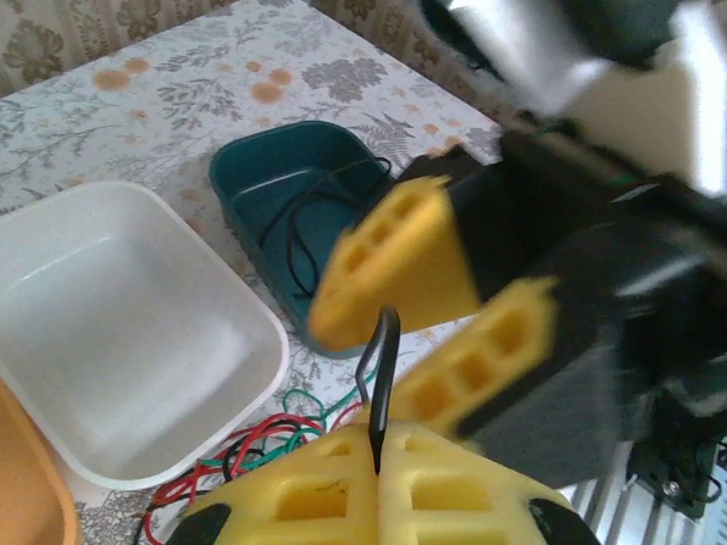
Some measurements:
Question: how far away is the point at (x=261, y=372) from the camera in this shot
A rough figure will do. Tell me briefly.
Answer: It's about 404 mm away.

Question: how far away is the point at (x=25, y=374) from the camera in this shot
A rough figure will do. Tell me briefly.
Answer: It's about 341 mm away.

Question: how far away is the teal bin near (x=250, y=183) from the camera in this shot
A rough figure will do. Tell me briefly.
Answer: It's about 507 mm away.

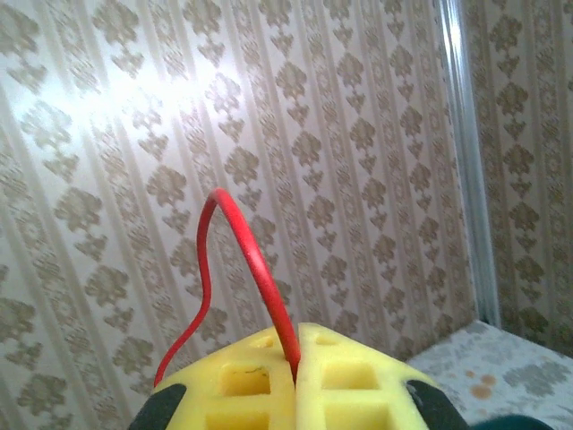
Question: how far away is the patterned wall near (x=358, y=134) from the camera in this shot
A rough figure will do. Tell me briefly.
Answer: It's about 758 mm away.

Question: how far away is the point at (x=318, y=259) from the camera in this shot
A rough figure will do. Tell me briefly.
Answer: It's about 748 mm away.

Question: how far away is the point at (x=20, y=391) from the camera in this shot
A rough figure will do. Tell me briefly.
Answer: It's about 546 mm away.

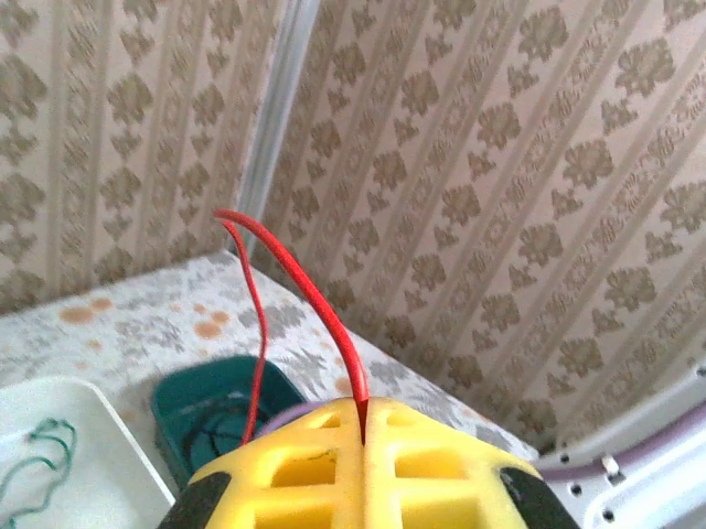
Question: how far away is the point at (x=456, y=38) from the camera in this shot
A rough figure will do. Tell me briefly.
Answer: It's about 654 mm away.

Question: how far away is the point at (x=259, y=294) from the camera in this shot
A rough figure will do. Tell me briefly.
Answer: It's about 813 mm away.

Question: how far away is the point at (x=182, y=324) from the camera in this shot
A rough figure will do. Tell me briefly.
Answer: It's about 669 mm away.

